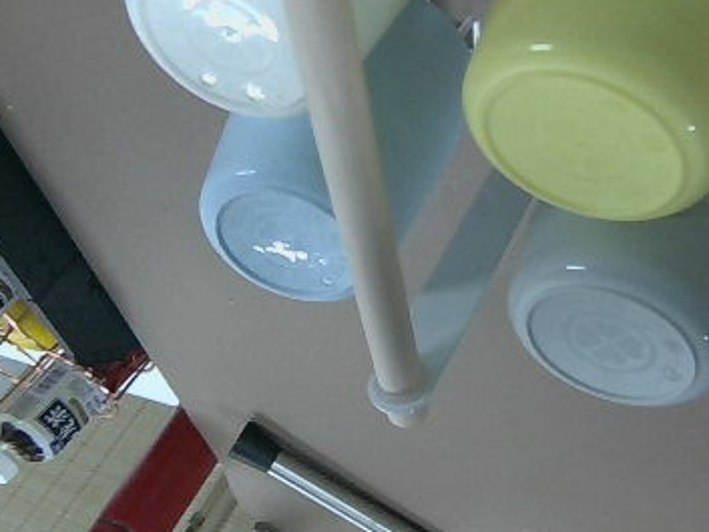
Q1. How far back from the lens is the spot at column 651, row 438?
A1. It's about 533 mm away.

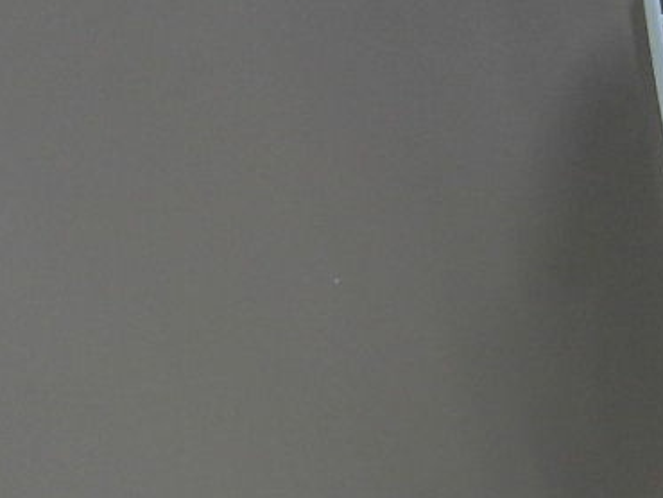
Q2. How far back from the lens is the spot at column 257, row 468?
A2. It's about 382 mm away.

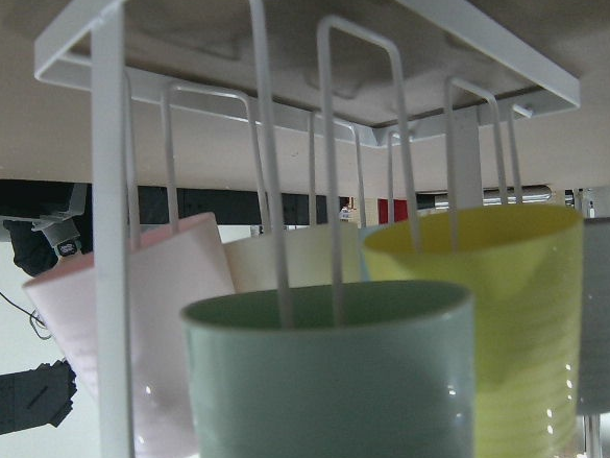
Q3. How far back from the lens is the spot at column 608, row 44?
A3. It's about 208 mm away.

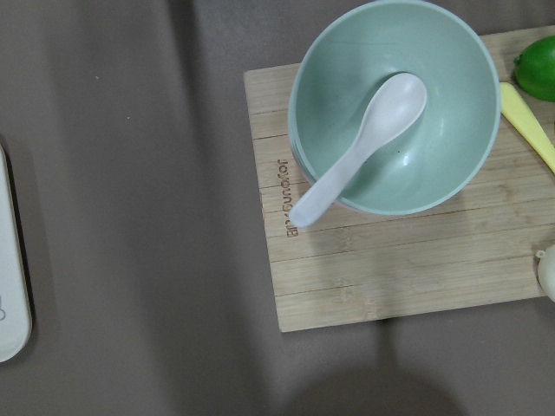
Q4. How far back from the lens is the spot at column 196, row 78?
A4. It's about 378 mm away.

